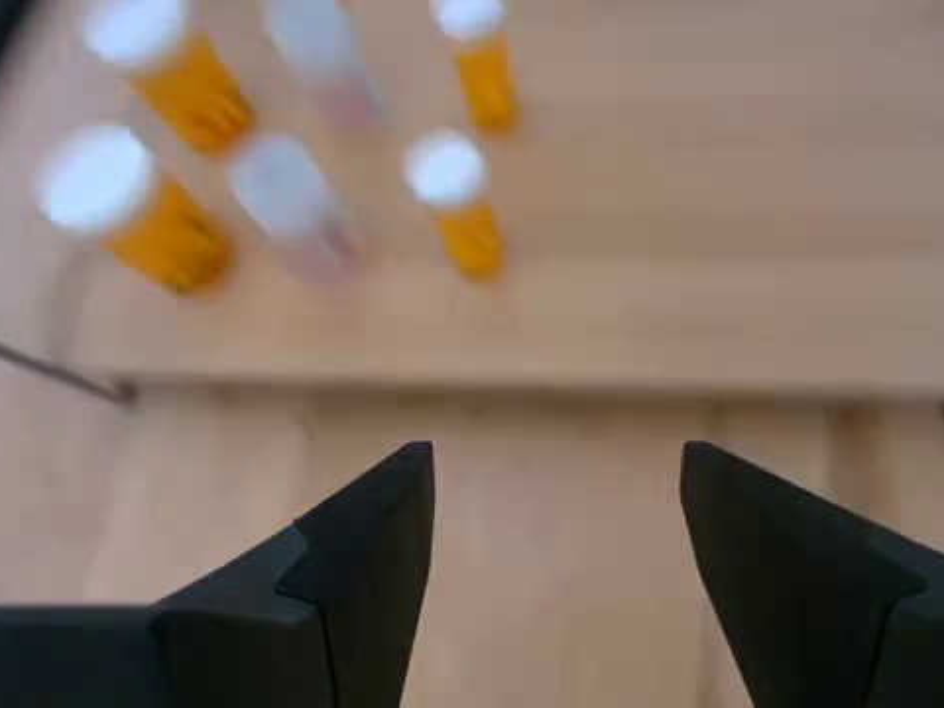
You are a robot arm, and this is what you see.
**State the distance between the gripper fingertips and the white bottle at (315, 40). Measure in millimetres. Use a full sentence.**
The gap from the gripper tips to the white bottle at (315, 40) is around 232 mm.

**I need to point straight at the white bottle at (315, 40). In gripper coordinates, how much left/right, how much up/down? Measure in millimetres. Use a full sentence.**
To line the gripper up with the white bottle at (315, 40) in its own frame, it should move 86 mm to the left and 90 mm up.

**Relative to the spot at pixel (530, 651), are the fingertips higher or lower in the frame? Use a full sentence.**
The fingertips are higher in the frame.

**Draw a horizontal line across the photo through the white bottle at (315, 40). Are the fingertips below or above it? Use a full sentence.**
The fingertips appear below the white bottle at (315, 40) in the photo.

